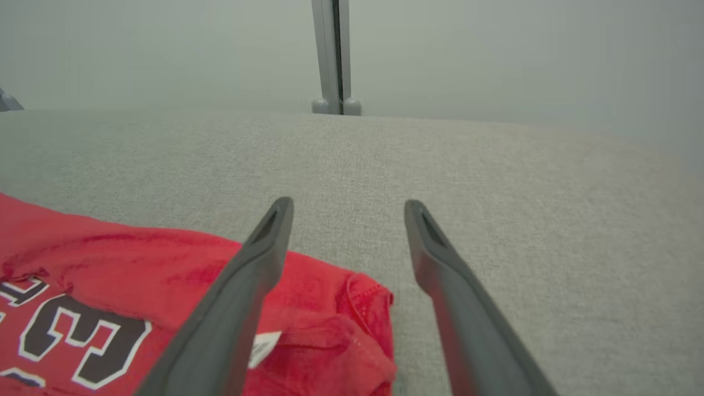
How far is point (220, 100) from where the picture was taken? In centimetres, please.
65.8
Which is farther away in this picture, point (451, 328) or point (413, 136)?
point (413, 136)
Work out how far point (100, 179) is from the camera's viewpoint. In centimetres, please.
25.3
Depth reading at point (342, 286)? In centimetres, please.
15.9
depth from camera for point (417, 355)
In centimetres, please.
14.8
